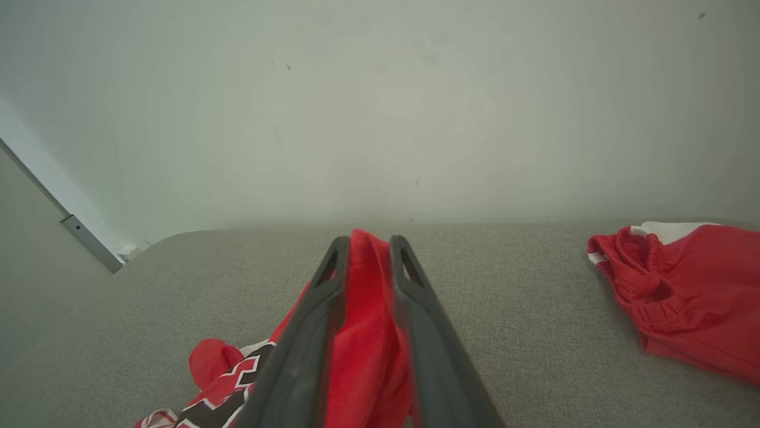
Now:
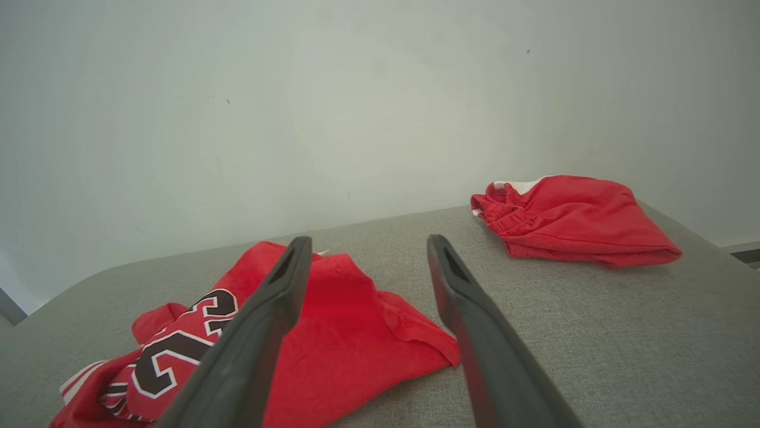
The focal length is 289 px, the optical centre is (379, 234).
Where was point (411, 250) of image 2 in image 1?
[499, 300]
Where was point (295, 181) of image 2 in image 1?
[358, 164]
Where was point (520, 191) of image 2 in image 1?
[663, 240]
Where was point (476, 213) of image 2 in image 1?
[594, 259]
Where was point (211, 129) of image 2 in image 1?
[270, 100]
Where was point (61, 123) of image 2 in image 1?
[121, 84]
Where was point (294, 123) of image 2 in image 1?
[362, 97]
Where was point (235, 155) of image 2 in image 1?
[295, 130]
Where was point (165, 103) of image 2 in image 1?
[221, 67]
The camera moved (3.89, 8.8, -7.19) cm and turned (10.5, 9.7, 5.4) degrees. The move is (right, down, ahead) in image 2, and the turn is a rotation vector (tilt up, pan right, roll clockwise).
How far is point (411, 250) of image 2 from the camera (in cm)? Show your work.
In image 1: (499, 300)
Lens distortion: small
Corrected for the turn = (499, 300) rotated by (-10.5, -9.7, -5.4) degrees = (458, 344)
Disparity in y = 344 − 250 = 94 px
Pixels from centre = 344 − 234 = 110 px
Depth = (focal length × move down − pixels from centre × move ahead) / disparity = (289 × 8.8 − 110 × (-7.19)) / 94 = (2543.2 − (-790.9)) / 94 = 3334.1 / 94 = 35.5 cm
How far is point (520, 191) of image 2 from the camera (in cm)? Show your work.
In image 1: (663, 240)
Lens distortion: too large to triangulate
Depth by eye ≈ 36.1 cm
